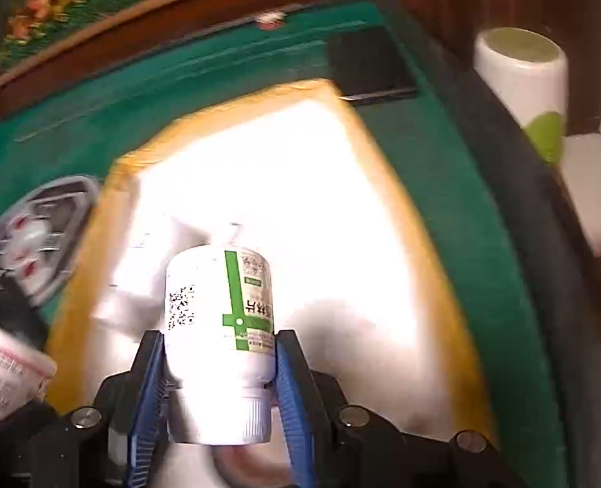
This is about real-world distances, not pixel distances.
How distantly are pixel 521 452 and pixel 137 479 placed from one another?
16.1 centimetres

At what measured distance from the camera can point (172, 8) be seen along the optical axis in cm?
104.5

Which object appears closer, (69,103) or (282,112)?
(282,112)

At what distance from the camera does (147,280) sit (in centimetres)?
21.4

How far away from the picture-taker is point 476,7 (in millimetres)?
1042

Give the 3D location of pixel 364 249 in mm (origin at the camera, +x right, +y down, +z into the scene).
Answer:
(35, 3, 215)

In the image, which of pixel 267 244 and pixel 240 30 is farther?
pixel 240 30

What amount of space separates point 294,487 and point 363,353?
69 millimetres

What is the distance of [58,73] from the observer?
1.158 meters

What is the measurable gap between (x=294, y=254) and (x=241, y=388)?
131 mm

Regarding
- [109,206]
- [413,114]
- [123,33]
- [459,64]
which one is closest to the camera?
[109,206]

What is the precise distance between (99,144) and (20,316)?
0.245 meters

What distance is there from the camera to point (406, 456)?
0.225ft

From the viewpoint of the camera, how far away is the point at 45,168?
41.4 centimetres

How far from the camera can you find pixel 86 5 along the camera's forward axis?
1048mm

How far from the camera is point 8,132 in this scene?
22.43 inches

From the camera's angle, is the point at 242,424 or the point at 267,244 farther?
the point at 267,244

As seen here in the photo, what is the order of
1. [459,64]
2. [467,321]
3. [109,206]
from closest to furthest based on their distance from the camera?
[467,321] < [109,206] < [459,64]

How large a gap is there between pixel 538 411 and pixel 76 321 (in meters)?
0.252

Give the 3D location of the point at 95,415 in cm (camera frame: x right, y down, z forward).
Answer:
(-4.3, 3.8, 7.2)

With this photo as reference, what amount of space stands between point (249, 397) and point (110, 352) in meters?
0.154

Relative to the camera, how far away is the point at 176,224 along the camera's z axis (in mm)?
231

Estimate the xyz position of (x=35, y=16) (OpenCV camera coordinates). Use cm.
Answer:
(-92.5, -85.2, 102.4)
